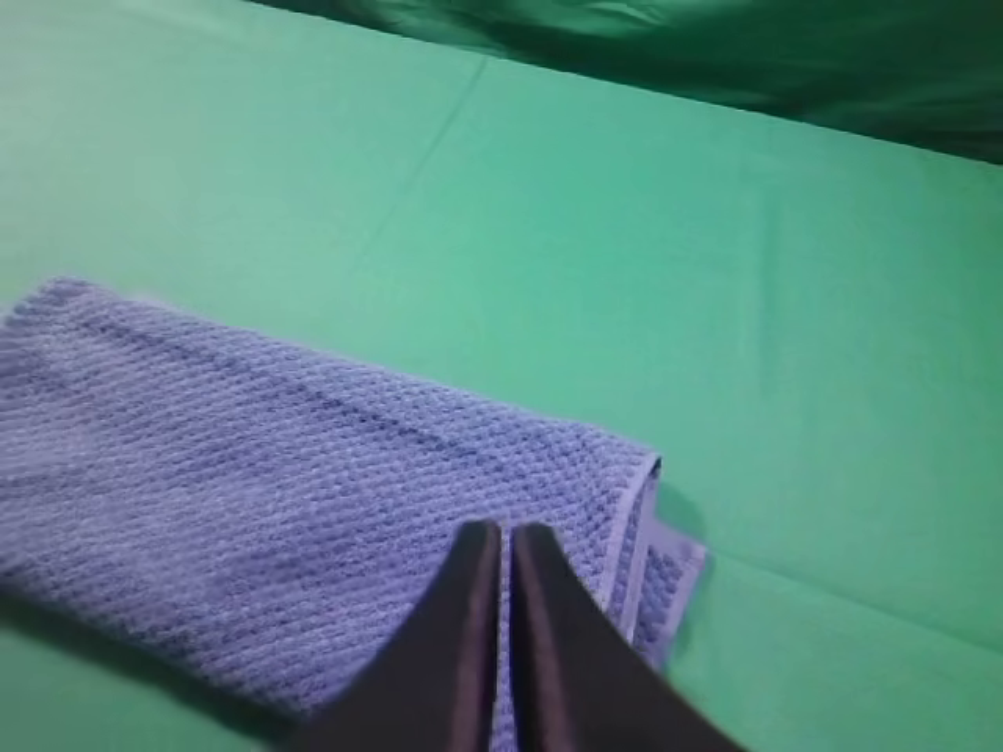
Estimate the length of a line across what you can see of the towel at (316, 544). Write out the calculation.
Physical span ≈ 18.0 cm
Opposite edges: (271, 704), (367, 365)
Span in the image = sqrt((367 - 271)^2 + (704 - 365)^2) = 352 px
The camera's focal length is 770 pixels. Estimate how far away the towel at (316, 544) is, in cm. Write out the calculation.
Distance = focal length * physical span / span in the image = 770 * 18.0 / 352 = 39.4 cm
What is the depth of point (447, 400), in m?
0.44
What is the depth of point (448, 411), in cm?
43.0
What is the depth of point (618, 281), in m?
0.52
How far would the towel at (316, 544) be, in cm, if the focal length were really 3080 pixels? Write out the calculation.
Distance = focal length * physical span / span in the image = 3080 * 18.0 / 352 = 157.5 cm
